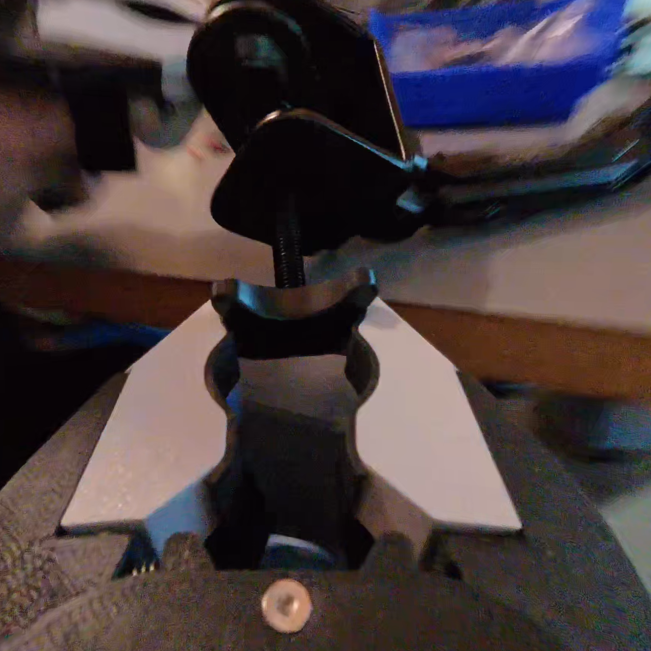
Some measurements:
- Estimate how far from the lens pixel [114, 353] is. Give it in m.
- 0.451 metres
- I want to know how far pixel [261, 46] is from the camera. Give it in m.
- 0.145 metres
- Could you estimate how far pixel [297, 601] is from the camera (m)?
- 0.052 metres
